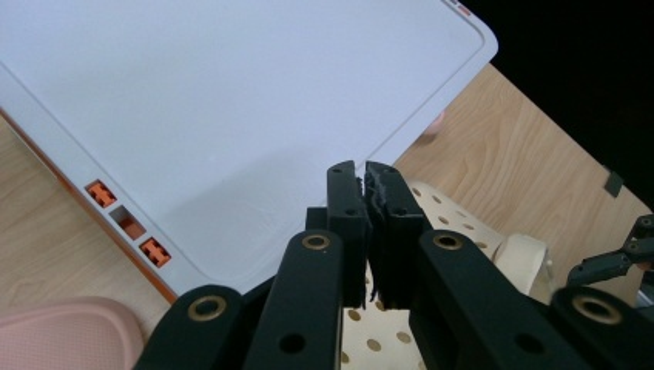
what's the real distance point (x=600, y=113) to point (x=577, y=176)
Round it.
7 inches.
Find the depth of point (x=370, y=171). Round it.
4 inches.
Quick one: depth of point (x=250, y=107)? Round it.
6 inches.
